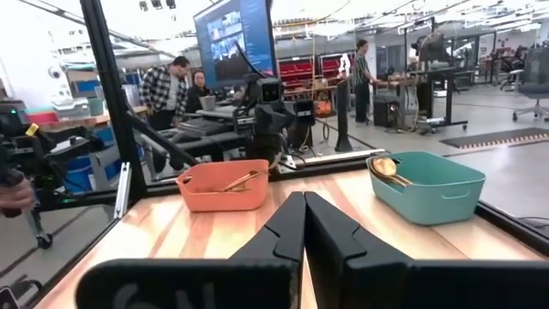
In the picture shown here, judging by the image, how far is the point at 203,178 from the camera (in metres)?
0.74

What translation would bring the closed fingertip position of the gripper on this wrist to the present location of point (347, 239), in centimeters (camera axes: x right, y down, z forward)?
(0.6, 0.2, -4.2)

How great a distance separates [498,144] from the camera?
11.655 ft

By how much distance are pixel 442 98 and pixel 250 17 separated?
4.87 meters

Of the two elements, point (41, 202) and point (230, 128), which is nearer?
point (41, 202)

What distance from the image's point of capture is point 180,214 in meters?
0.65

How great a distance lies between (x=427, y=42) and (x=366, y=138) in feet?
5.77

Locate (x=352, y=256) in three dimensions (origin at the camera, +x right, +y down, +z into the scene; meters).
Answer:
(0.016, 0.022, 0.060)

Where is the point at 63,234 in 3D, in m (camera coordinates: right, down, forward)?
(-1.887, 0.702, 2.410)

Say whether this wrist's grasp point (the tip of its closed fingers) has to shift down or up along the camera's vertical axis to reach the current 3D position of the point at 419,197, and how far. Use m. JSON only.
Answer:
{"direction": "down", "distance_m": 0.053}

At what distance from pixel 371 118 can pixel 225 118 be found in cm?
436.4

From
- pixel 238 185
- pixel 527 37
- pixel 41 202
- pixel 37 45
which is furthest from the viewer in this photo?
pixel 527 37

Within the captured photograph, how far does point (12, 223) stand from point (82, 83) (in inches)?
67.02

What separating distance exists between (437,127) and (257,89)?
4.53m

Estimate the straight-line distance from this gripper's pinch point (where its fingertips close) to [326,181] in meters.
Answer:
0.65

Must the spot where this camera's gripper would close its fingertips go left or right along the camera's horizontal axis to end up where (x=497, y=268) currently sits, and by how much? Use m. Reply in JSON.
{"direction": "right", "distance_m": 0.017}

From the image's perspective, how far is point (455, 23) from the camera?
14.938ft

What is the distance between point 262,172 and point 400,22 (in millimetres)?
4962

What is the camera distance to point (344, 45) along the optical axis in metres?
4.64

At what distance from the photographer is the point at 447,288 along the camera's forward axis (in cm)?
3.5

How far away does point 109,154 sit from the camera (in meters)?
2.32

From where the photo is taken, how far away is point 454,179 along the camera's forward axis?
545 mm

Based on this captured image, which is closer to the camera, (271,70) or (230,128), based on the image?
(271,70)

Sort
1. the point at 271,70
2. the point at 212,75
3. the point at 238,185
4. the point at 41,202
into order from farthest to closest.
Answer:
the point at 212,75 > the point at 271,70 > the point at 41,202 > the point at 238,185

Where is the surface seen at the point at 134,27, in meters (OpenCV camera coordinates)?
(-2.155, -1.890, 4.096)

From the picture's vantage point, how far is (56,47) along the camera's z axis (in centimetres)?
342.4

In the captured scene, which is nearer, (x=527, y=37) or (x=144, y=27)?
(x=144, y=27)
